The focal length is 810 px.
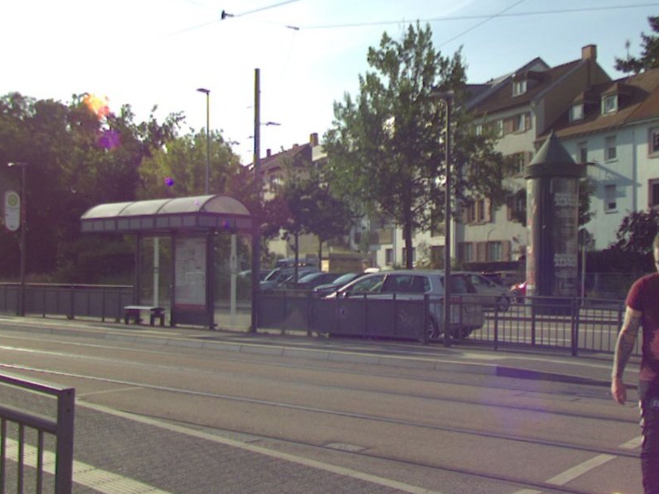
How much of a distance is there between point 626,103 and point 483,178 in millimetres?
9740

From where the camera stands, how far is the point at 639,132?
48702 millimetres

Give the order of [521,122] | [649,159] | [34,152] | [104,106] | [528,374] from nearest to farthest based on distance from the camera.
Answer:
[528,374]
[34,152]
[649,159]
[521,122]
[104,106]

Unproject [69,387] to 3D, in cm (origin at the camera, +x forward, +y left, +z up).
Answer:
(1009, 329, -173)

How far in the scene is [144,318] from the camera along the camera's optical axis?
20.8 metres

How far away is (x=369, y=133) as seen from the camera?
160 ft

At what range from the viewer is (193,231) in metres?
19.5

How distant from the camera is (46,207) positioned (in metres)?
45.3

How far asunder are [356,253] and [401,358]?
67795mm

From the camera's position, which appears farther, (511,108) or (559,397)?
(511,108)

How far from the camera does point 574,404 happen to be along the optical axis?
9129 millimetres

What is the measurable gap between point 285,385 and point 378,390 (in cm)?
126

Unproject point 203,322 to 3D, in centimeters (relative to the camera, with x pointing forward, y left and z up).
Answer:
(1917, 301, -174)

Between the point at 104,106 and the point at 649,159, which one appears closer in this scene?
the point at 649,159

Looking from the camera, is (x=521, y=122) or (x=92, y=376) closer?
(x=92, y=376)

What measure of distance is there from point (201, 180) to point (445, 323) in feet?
81.7

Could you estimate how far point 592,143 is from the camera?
51627mm

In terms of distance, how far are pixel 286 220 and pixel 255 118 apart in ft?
25.7

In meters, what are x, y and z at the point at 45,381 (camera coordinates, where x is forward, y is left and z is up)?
(10.83, 3.86, -1.77)

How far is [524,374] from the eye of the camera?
1124 cm

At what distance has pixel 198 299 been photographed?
19417 millimetres

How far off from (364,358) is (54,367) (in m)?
4.81

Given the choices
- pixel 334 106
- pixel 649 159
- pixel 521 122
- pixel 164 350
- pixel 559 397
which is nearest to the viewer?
pixel 559 397
